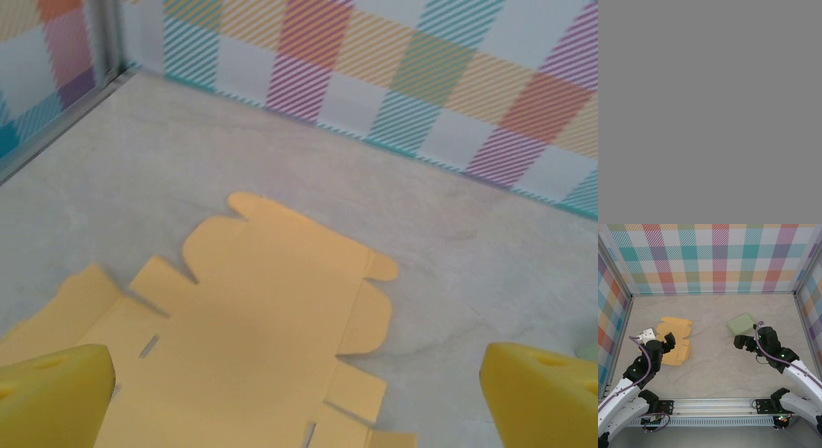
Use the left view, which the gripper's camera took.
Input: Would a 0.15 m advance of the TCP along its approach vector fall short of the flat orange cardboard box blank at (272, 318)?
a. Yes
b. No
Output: a.
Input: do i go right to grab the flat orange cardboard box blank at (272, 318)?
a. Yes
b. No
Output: b.
